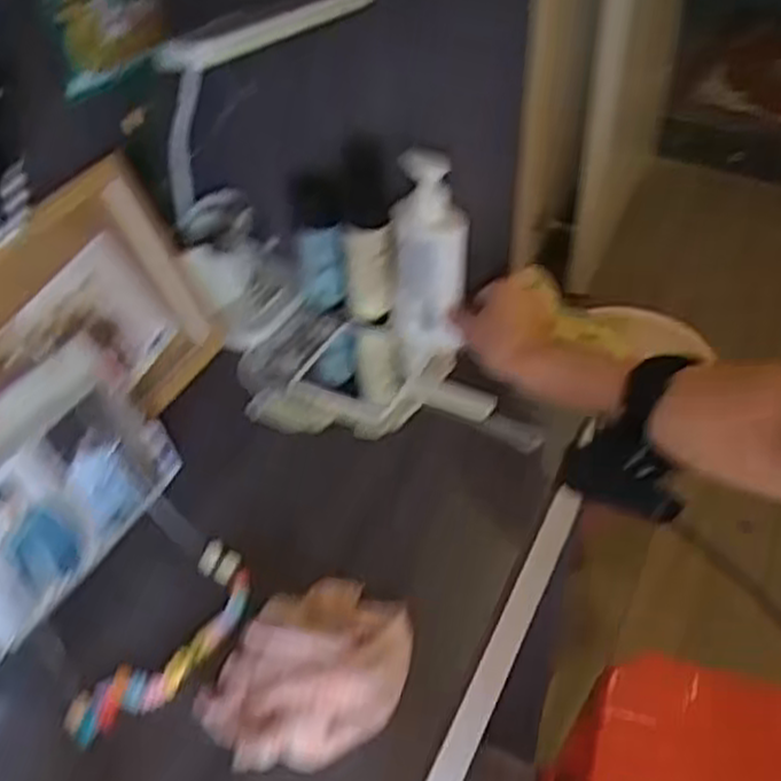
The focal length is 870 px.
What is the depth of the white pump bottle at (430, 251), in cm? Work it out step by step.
Opposite edges: (430, 149), (430, 354)
Actual span ~ 15.9 cm
Apparent span = 354 - 149 = 205 px
Depth = focal length * actual span / apparent span = 870 * 15.9 / 205 = 67.5 cm
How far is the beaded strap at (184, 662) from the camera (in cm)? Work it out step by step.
Opposite edges: (240, 556), (78, 745)
Actual span ~ 15.1 cm
Apparent span = sqrt((240 - 78)**2 + (745 - 556)**2) = 249 px
Depth = focal length * actual span / apparent span = 870 * 15.1 / 249 = 52.8 cm
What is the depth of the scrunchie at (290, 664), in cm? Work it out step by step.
Opposite edges: (197, 693), (402, 693)
Actual span ~ 11.8 cm
Apparent span = 402 - 197 = 205 px
Depth = focal length * actual span / apparent span = 870 * 11.8 / 205 = 50.1 cm
